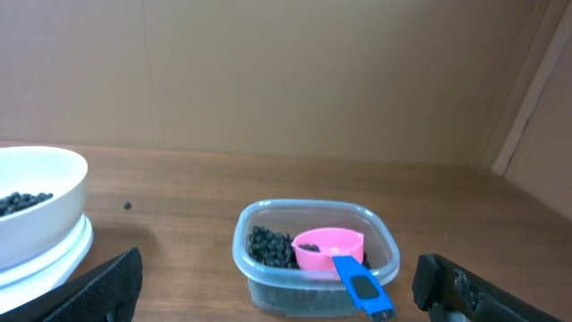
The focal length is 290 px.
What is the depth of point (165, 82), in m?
0.568
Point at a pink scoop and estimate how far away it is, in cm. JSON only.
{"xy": [338, 241], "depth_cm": 33.4}
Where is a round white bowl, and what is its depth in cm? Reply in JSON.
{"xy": [40, 169], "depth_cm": 35.1}
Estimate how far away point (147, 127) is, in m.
0.606
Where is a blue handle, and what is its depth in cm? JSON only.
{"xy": [370, 298], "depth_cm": 20.0}
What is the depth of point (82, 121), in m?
0.593
